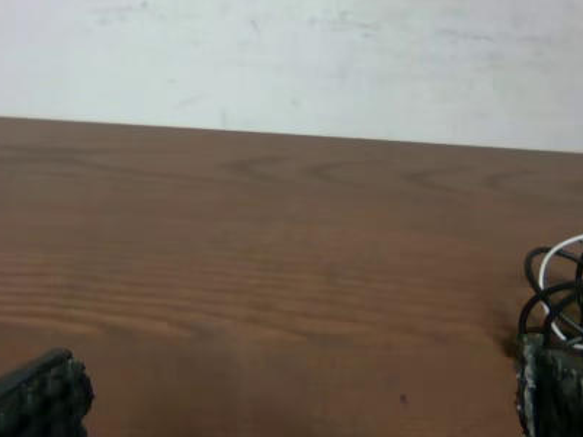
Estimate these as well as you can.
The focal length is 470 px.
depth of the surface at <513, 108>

Approximately 23.6 inches.

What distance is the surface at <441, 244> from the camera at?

Approximately 16.7 inches.

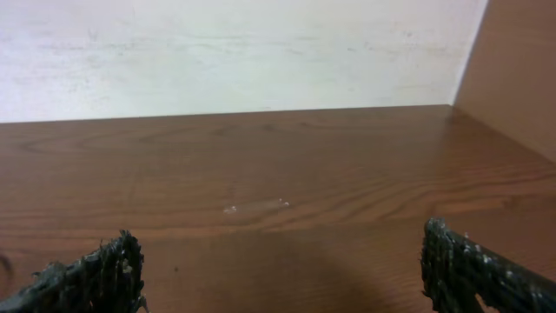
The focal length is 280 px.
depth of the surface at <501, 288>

Approximately 2.5 inches.

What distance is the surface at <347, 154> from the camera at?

Approximately 18.6 inches.

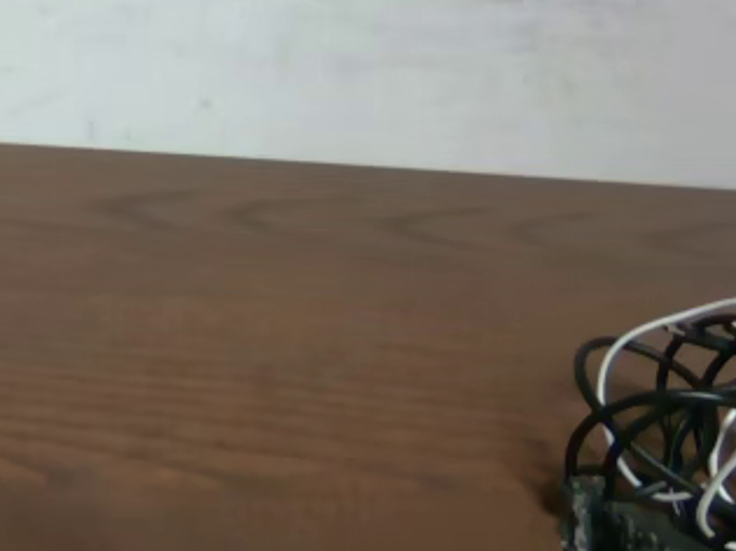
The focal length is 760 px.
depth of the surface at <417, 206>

Approximately 22.8 inches.

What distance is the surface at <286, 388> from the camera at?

Approximately 14.8 inches.

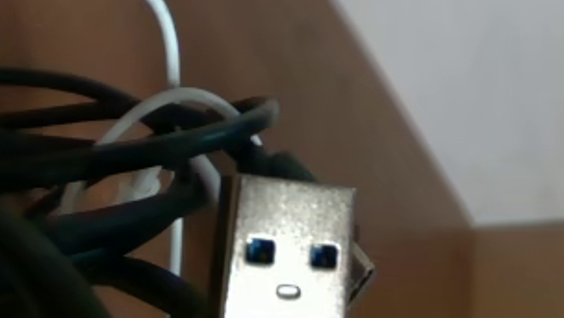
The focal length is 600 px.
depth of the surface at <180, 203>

Approximately 4.1 inches.

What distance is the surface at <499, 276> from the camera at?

Approximately 36.3 inches.

